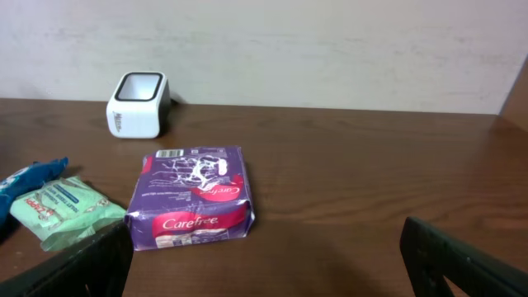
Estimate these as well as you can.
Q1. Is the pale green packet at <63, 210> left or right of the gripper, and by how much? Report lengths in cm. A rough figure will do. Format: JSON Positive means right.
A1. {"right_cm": -21}

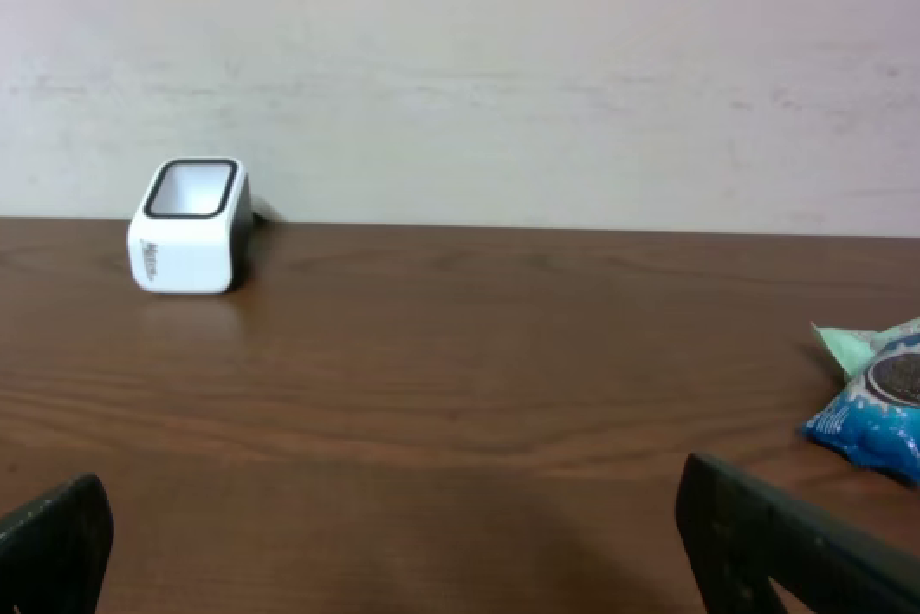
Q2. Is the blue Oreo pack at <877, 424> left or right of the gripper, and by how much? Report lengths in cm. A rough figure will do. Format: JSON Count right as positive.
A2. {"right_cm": 28}

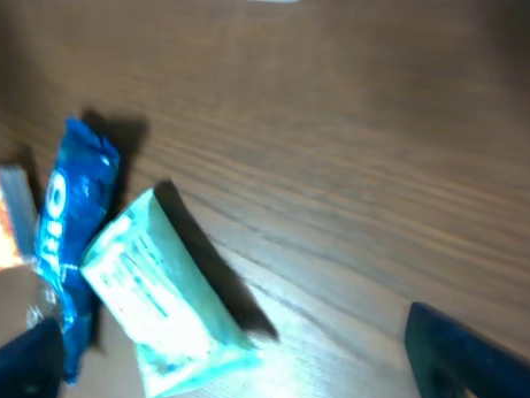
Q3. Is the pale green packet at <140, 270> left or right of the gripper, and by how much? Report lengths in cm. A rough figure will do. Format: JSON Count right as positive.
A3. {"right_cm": -5}

